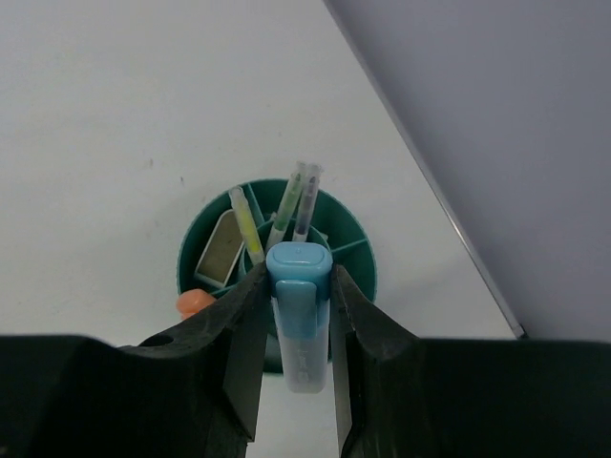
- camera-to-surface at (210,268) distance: 29.8cm
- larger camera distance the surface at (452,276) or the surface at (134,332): the surface at (452,276)
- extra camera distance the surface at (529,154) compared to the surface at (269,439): 5.8cm
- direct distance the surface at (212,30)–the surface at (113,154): 20.5cm
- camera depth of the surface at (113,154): 37.4cm
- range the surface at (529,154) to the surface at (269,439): 36.6cm
